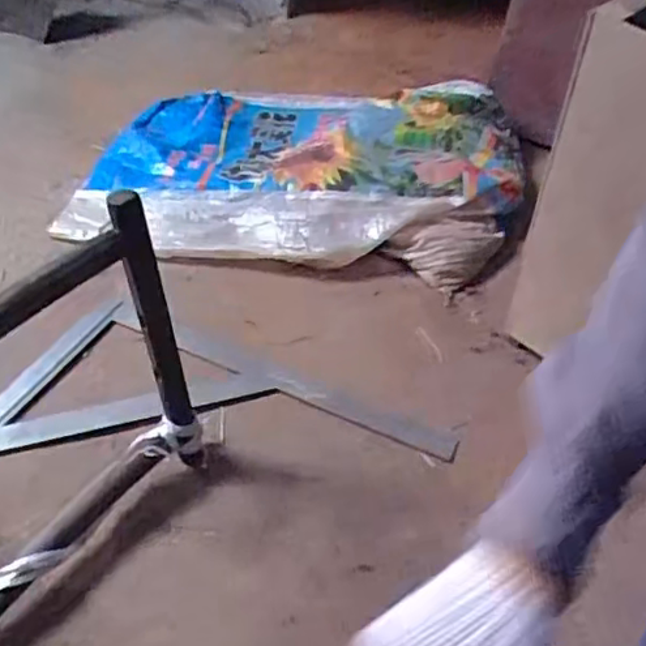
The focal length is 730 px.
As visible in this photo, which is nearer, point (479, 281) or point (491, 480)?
point (491, 480)

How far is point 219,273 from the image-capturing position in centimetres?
120.5

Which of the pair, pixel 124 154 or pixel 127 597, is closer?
pixel 127 597

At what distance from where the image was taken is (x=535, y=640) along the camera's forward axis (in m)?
0.371

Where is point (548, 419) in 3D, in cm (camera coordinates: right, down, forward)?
(13.2, 5.6, 43.5)

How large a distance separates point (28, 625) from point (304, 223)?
715 millimetres

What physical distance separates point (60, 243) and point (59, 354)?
26.5 cm

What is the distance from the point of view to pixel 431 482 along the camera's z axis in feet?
3.196

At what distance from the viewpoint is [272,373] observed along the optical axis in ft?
3.533

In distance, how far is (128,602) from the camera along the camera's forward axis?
2.681ft

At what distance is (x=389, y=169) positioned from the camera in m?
1.295

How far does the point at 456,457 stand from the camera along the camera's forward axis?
3.275ft

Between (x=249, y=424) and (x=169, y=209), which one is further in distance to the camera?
(x=169, y=209)

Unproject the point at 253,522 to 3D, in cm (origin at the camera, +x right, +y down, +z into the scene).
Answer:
(-8.6, 24.7, 91.2)

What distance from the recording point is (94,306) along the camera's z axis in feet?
3.674

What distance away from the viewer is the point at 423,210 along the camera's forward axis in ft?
4.045

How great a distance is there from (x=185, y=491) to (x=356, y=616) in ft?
0.842

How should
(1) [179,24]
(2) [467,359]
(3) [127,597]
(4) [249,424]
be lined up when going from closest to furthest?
(3) [127,597] < (4) [249,424] < (2) [467,359] < (1) [179,24]

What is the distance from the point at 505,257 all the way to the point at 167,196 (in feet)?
1.976

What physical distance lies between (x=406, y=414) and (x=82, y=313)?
519 mm

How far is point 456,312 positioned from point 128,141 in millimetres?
748

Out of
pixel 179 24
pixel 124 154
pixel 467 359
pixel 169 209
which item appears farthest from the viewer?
pixel 179 24

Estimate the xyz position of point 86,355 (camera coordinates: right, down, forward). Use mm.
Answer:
(-350, 48, 1070)
